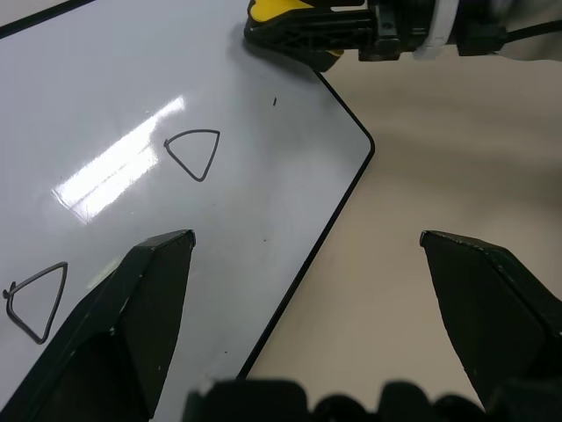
Can you tell how far the spot at pixel (320, 65) is from the camera? No need to be exact. Reply in plain English.
Answer: Around 0.23m.
Compute the depth of the spot at pixel (285, 169) in camera coordinates. No need to be exact. Reply in plain English.
Answer: Somewhere near 0.25m.
I'm trying to tell which is farther from the camera, the spot at pixel (162, 185) or the spot at pixel (123, 370). Reply in plain English.
Answer: The spot at pixel (162, 185) lies farther out.
Please estimate how far the spot at pixel (162, 185) lies from the spot at pixel (223, 99). No need to be exact. Reply in plain English.
Answer: The distance is about 0.07m.
What's the camera depth reading for the spot at pixel (223, 99)? No need to be exact. Reply in plain English.
Answer: The spot at pixel (223, 99) sits about 0.23m away.
